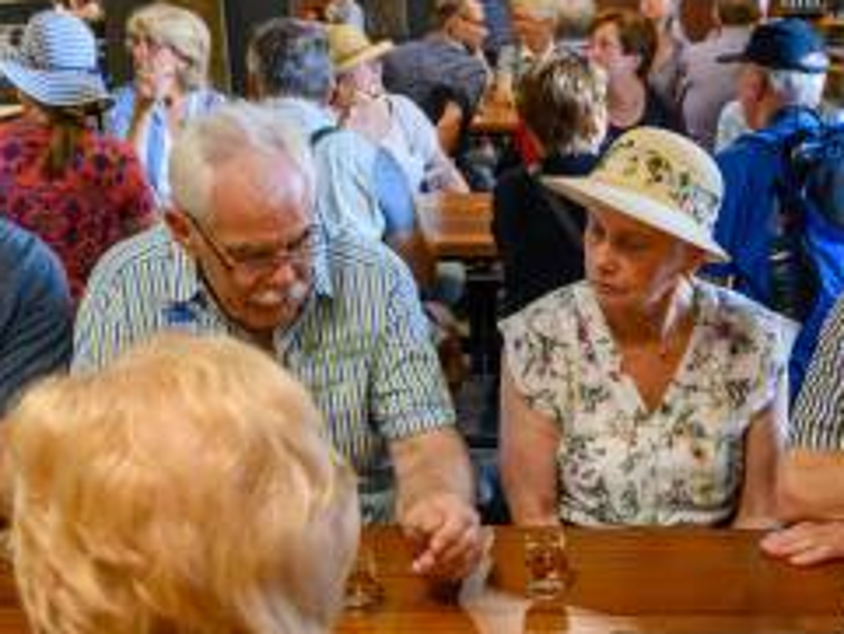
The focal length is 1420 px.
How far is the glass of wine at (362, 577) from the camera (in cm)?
194.9
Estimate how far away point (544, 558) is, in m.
1.98
